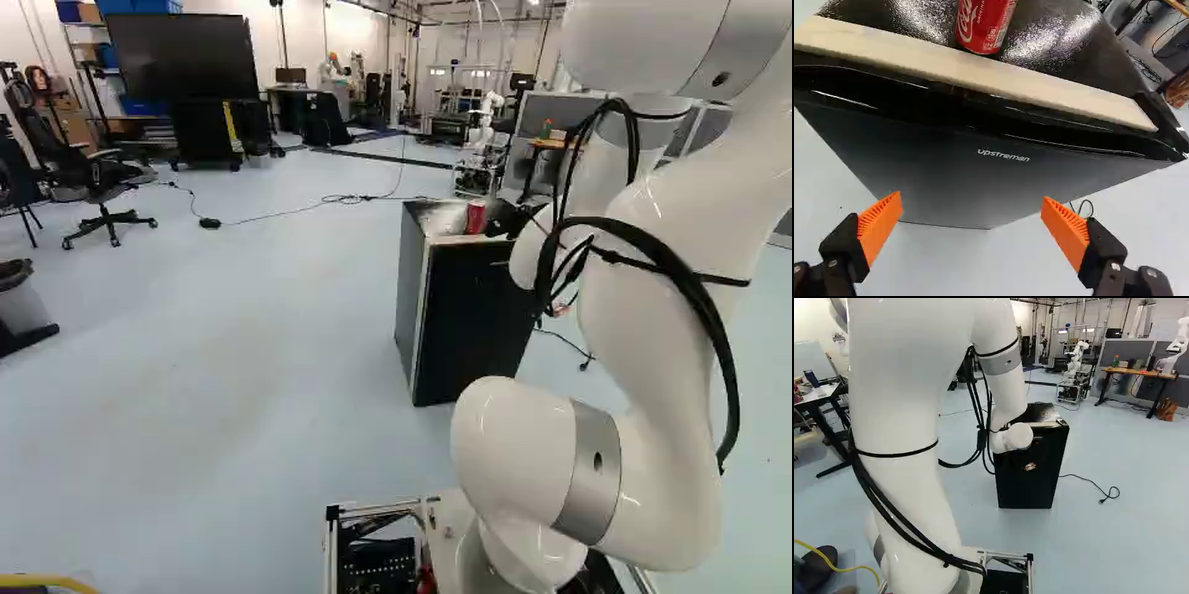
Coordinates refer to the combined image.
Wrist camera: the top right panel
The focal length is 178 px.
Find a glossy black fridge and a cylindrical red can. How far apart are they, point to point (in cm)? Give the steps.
Glossy black fridge: at (944, 169), depth ~ 27.9 cm
Cylindrical red can: at (986, 13), depth ~ 17.0 cm
Difference in the image plane ~ 16.7 cm
Depth difference = 27.9 - 17.0 = 10.9 cm
Straight-line distance = sqrt(difference in the image plane**2 + depth difference**2) = sqrt(16.7**2 + 10.9**2) = 19.9 cm
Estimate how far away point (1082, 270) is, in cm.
11.6
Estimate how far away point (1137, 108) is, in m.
0.244
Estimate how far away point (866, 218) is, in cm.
14.0
